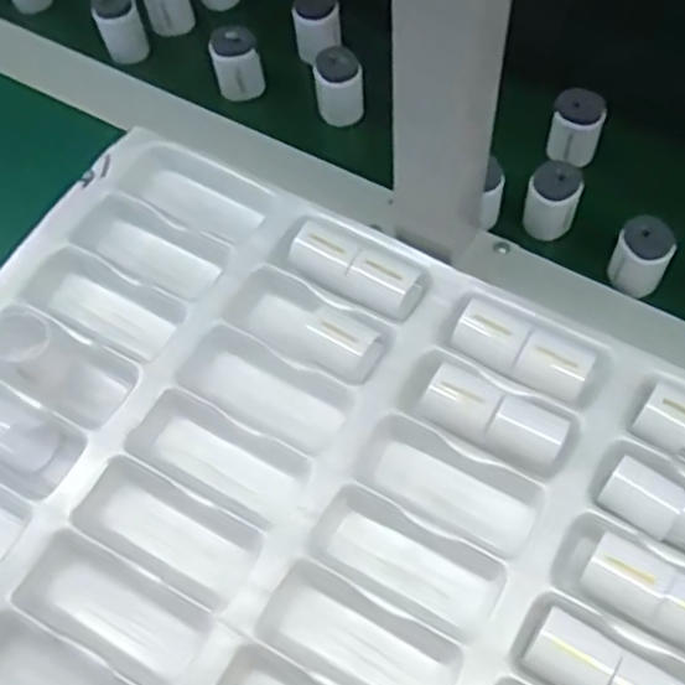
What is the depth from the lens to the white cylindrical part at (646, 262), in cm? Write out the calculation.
Edges: (659, 218), (621, 292)
Physical size across the line of sight ≈ 4.8 cm
Size in the image = √((659 − 621)² + (292 − 218)²) = 83 px
Focal length ≈ 800 px
Distance = focal length × physical size ÷ size in the image = 800 × 4.8 ÷ 83 = 46.3 cm
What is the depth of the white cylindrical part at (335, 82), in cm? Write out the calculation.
Edges: (336, 46), (345, 127)
Physical size across the line of sight ≈ 5.3 cm
Size in the image = √((345 − 336)² + (127 − 46)²) = 81 px
Distance = focal length × physical size ÷ size in the image = 800 × 5.3 ÷ 81 = 52.3 cm
